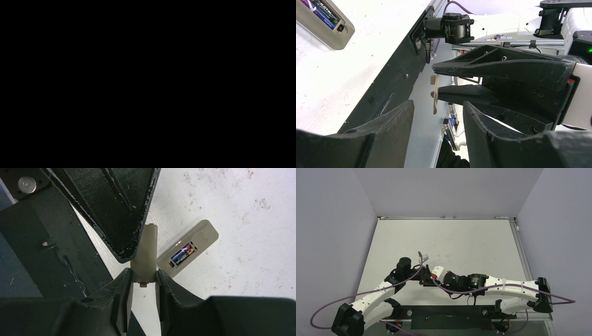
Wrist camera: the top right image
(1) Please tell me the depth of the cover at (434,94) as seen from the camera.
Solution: 0.165m or so.
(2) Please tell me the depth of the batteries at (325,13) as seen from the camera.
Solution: 0.185m or so.
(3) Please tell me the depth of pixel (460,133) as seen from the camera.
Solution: 1.024m or so.
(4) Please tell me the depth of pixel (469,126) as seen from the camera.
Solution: 0.111m or so.
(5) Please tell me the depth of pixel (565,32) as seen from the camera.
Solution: 0.323m or so.
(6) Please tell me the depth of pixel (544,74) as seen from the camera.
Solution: 0.125m or so.
